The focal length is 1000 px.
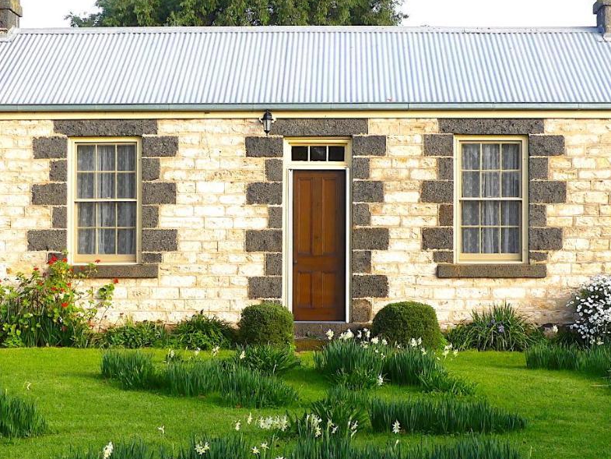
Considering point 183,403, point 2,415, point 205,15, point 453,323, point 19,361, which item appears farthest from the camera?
point 205,15

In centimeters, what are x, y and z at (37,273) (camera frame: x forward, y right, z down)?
(1354, -360, 59)

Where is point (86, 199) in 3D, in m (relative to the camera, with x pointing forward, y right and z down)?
(14.07, -3.06, -0.42)

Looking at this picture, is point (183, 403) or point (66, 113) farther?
point (66, 113)

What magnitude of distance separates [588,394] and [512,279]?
4.50m

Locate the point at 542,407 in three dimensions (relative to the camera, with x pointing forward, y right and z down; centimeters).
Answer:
(852, 203, 152)

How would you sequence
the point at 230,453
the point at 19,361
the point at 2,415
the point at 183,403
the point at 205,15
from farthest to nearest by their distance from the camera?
the point at 205,15 > the point at 19,361 > the point at 183,403 > the point at 2,415 > the point at 230,453

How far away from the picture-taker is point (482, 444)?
5012 mm

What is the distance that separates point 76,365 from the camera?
11.0 m

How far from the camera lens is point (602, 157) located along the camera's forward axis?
13807 millimetres

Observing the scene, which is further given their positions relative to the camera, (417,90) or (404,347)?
(417,90)

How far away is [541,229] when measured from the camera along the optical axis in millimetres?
13752

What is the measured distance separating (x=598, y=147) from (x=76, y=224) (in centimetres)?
735

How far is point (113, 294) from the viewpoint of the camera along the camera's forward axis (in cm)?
1372

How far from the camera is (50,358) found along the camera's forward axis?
11601 mm

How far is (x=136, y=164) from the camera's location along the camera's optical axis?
1409cm

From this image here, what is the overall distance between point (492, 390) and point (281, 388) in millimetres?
2216

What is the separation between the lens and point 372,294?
44.9 feet

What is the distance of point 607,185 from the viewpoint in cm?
1376

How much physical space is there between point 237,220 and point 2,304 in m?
3.35

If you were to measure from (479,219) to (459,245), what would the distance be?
45 centimetres

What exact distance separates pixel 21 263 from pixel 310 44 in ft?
18.0

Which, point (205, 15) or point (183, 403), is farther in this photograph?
point (205, 15)
